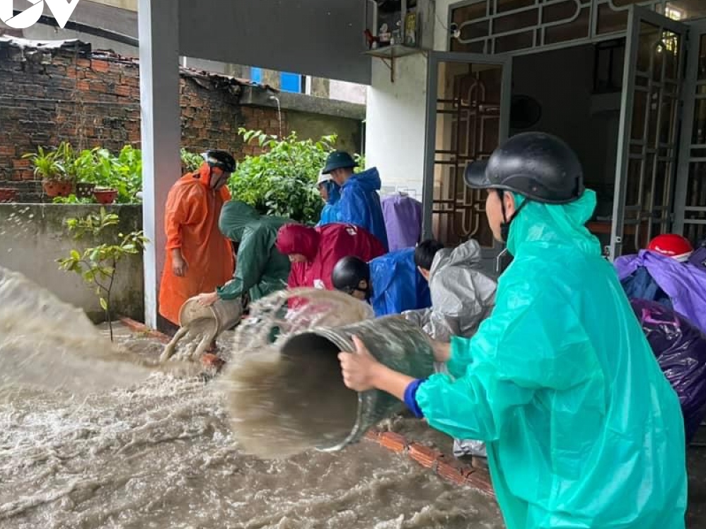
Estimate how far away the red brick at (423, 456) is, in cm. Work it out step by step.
Edge pixels: (408, 448), (439, 462)
Actual span ≈ 18.6 cm
Span in pixels = √((439 − 408)² + (462 − 448)²) = 34 px
Focal length ≈ 650 px
Depth = focal length × actual span ÷ span in pixels = 650 × 18.6 ÷ 34 = 355.6 cm
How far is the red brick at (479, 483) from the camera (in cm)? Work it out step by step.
Edge pixels: (465, 466), (493, 495)
Actual span ≈ 20.0 cm
Span in pixels = √((493 − 465)² + (495 − 466)²) = 40 px
Depth = focal length × actual span ÷ span in pixels = 650 × 20.0 ÷ 40 = 325.0 cm
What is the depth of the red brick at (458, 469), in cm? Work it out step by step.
Edge pixels: (436, 461), (473, 477)
Actual span ≈ 20.4 cm
Span in pixels = √((473 − 436)² + (477 − 461)²) = 40 px
Depth = focal length × actual span ÷ span in pixels = 650 × 20.4 ÷ 40 = 331.5 cm
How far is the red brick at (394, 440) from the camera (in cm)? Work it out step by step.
Edge pixels: (380, 437), (407, 446)
Actual span ≈ 16.0 cm
Span in pixels = √((407 − 380)² + (446 − 437)²) = 28 px
Depth = focal length × actual span ÷ span in pixels = 650 × 16.0 ÷ 28 = 371.4 cm
